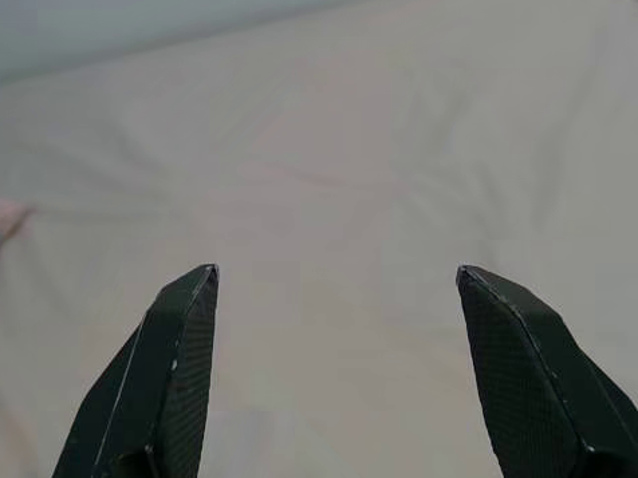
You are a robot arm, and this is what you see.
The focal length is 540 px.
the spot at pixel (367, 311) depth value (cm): 46
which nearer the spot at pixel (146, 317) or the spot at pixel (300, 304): spot at pixel (146, 317)
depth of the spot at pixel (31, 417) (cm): 45
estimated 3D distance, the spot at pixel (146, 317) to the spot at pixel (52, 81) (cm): 88
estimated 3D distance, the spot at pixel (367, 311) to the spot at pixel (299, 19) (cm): 56
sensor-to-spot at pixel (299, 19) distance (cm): 84
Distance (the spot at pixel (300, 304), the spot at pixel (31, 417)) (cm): 24
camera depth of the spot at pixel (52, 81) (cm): 83
